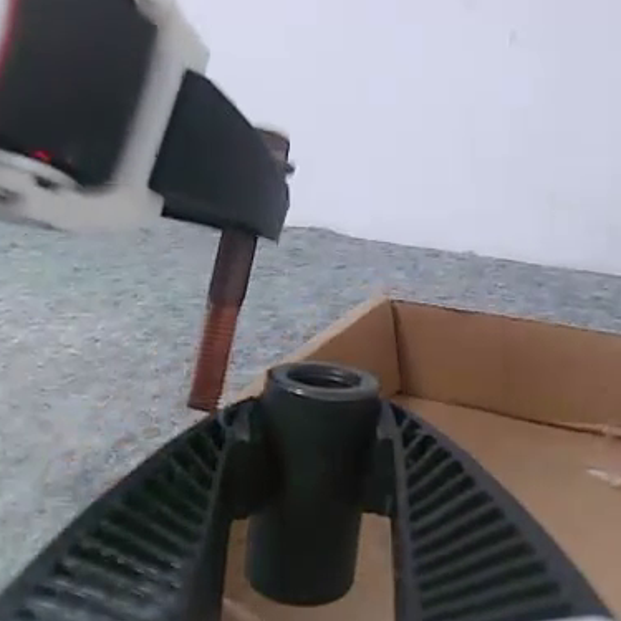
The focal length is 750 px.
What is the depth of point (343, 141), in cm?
44.6
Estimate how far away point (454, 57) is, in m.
0.40
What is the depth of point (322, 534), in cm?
11.3
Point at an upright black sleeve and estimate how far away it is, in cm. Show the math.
Location: (307, 487)
Edge pixels: (296, 605), (325, 362)
Apparent size = √((325 - 296)² + (605 - 362)²) = 245 px
Physical size ≈ 3.7 cm
Depth = focal length × physical size / apparent size = 750 × 3.7 / 245 = 11.3 cm
